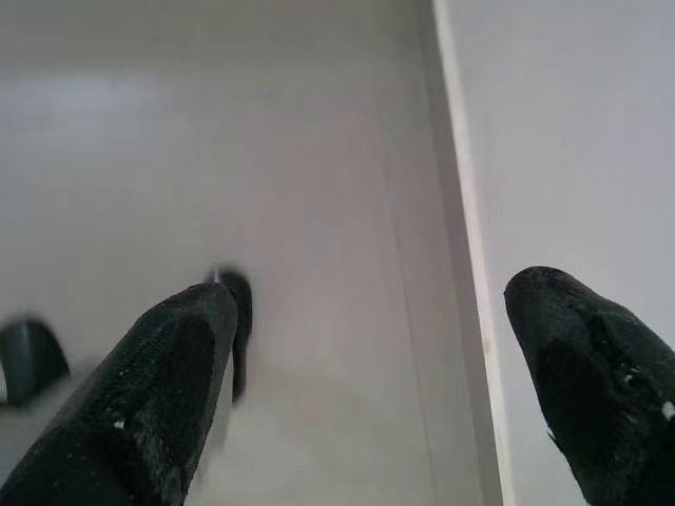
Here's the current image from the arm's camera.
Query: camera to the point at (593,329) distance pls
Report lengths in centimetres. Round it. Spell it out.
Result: seven centimetres
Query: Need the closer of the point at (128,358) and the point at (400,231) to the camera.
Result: the point at (128,358)
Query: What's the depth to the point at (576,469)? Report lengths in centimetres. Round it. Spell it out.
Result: eight centimetres
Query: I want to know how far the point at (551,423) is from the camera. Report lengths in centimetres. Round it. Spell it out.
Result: eight centimetres
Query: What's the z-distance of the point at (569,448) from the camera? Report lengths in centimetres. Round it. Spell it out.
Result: eight centimetres
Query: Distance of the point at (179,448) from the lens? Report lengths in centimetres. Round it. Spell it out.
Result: seven centimetres
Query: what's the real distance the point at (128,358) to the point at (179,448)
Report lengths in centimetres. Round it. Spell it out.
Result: two centimetres
